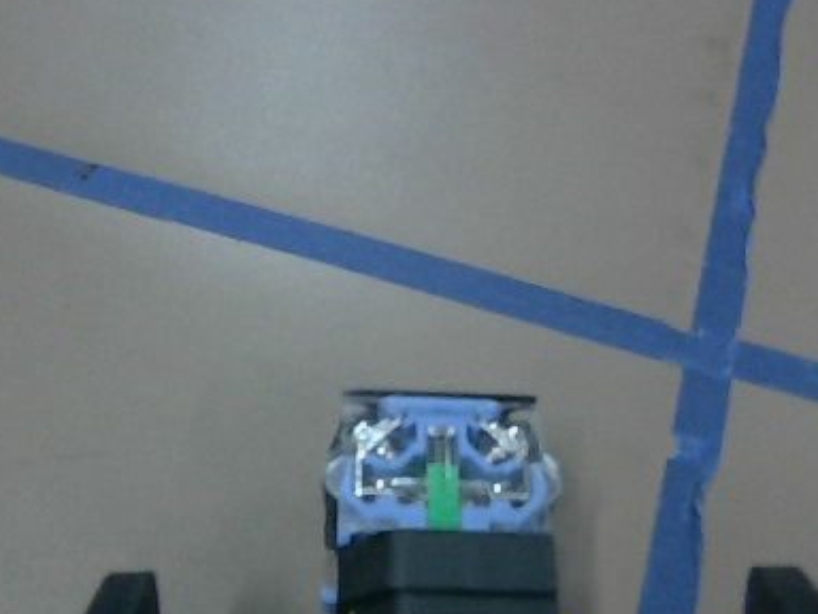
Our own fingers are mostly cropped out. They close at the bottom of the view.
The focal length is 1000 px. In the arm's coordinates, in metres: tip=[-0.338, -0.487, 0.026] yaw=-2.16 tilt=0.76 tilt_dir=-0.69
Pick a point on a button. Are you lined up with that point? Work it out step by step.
Button: pixel (442, 566)
Spot straight below the gripper: (448, 600)
Gap right in the image ≈ -0.002 m
Gap up in the image ≈ 0.001 m
Image right, in the arm's axes = (cos(yaw), sin(yaw)) = (cos(-2.16), sin(-2.16)) = (-0.556, -0.831)
Image up, in the arm's axes = (-sin(yaw), cos(yaw)) = (0.831, -0.556)
Move = gap right × image right + gap up × image up = -0.002 × (-0.556, -0.831) + 0.001 × (0.831, -0.556) = (0.002, 0.001) m
Target = tip + move = (-0.338, -0.487) + (0.002, 0.001) = (-0.336, -0.486) m
Distance to move = √(0.002² + 0.001²) = 0.002 m
Lined up (within 0.02 m)? 0.002 < 0.02, so yes
